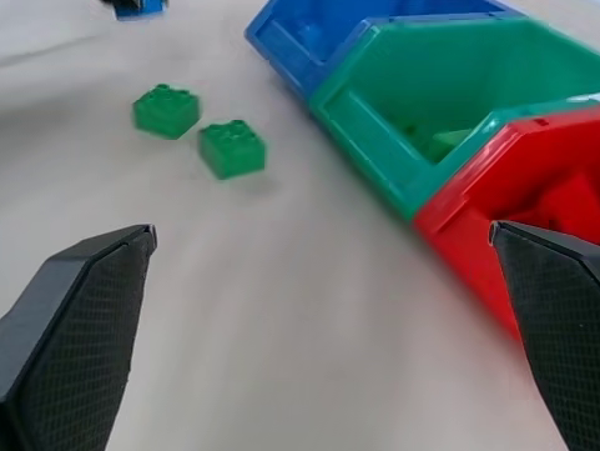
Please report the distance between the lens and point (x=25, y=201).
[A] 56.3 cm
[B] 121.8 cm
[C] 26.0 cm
[C] 26.0 cm

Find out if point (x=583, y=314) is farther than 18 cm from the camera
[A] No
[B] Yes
[A] No

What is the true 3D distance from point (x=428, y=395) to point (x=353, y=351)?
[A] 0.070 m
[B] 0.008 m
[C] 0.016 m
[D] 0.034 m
[D] 0.034 m

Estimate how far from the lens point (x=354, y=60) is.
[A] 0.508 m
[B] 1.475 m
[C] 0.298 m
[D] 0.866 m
[C] 0.298 m

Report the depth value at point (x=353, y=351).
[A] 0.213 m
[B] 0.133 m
[A] 0.213 m

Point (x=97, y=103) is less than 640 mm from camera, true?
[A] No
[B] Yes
[B] Yes

